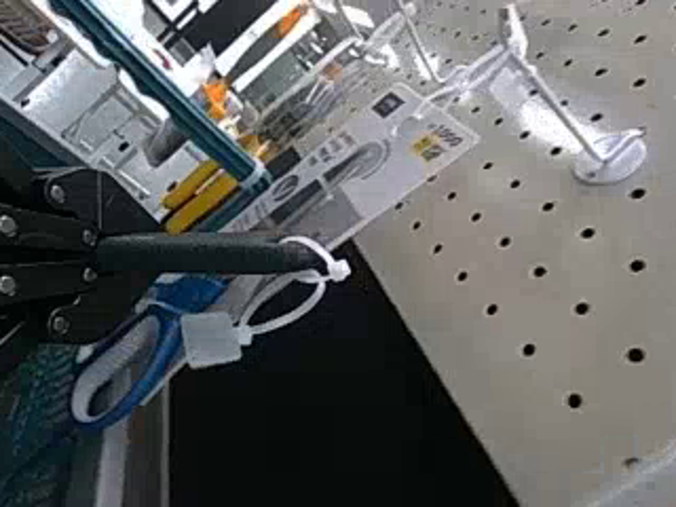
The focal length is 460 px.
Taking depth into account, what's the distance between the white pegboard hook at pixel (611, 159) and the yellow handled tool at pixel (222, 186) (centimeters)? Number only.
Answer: 25.0
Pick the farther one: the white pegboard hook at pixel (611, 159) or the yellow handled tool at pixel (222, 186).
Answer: yellow handled tool
